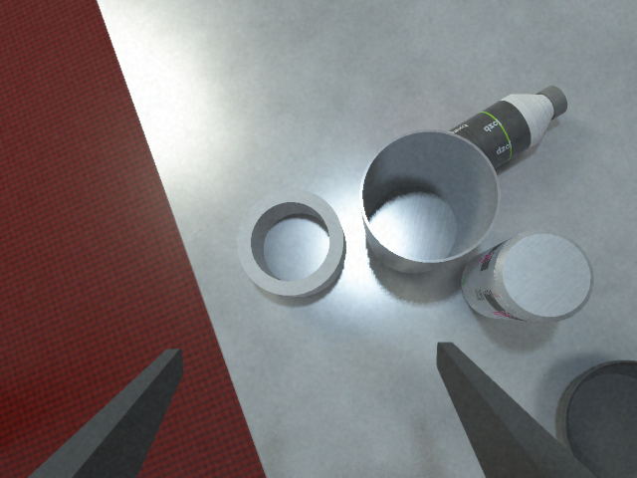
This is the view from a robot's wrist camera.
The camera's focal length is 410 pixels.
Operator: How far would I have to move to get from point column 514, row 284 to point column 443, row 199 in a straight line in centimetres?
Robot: 15.3
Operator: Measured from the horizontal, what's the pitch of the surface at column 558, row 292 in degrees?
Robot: 0
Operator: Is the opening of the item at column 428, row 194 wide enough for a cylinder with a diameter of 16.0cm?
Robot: No.
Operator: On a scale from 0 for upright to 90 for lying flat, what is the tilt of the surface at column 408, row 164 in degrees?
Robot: 1
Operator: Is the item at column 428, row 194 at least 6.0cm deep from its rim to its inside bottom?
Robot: Yes.
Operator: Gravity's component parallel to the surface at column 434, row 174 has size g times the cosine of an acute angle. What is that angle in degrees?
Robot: 2
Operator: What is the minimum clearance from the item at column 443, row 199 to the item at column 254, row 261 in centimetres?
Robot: 2.0
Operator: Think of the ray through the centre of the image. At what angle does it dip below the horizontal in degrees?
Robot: 78
